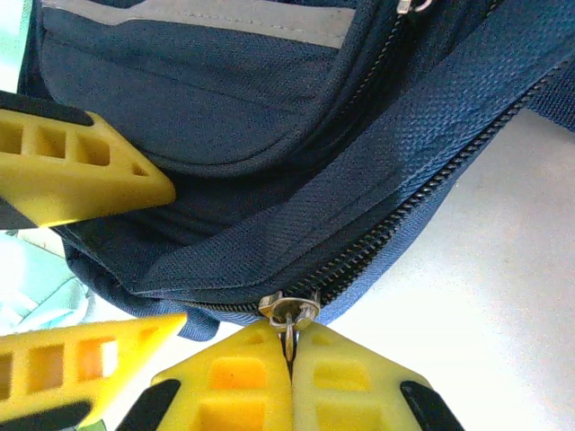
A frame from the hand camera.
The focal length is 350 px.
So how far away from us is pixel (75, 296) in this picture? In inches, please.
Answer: about 12.1 in
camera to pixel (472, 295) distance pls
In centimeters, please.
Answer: about 14.3 cm
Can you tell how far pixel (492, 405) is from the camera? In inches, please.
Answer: about 5.5 in
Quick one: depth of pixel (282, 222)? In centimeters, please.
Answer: about 8.0 cm
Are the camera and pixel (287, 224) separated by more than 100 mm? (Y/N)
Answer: N
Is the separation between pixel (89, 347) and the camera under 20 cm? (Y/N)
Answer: Y
